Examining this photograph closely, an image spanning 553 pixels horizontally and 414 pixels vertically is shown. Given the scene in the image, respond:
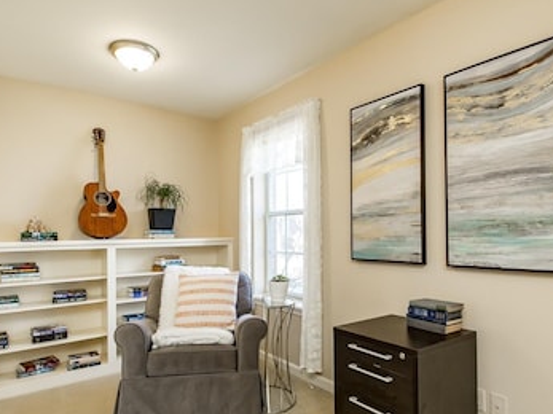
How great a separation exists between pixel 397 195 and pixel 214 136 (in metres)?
2.53

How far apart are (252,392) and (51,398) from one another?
1576mm

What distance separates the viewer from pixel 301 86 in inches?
126

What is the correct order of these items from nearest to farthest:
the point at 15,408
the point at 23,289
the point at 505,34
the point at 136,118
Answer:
the point at 505,34
the point at 15,408
the point at 23,289
the point at 136,118

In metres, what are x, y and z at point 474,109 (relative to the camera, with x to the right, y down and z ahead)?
(0.98, -0.48, 2.03)

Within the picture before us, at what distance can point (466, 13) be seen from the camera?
7.02 ft

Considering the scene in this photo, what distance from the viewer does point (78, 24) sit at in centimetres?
242

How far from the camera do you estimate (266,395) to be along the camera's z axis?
106 inches

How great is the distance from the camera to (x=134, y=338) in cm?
214

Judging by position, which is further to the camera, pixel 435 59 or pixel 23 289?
pixel 23 289

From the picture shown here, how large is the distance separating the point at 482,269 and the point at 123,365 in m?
1.96

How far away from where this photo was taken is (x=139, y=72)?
3.13 meters

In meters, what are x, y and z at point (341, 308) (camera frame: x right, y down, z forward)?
(0.46, 0.72, 2.76)

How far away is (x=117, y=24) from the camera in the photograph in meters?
2.43

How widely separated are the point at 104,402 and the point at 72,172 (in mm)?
1913

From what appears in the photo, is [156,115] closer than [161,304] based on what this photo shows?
No

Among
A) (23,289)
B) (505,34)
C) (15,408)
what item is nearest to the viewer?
(505,34)

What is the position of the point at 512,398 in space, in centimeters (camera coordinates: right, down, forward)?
(111, 91, 183)

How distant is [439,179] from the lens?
2.19 meters

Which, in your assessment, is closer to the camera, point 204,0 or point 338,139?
point 204,0

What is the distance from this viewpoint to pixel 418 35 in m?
2.37

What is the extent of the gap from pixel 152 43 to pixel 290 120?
115 centimetres

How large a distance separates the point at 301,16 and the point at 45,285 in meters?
2.81
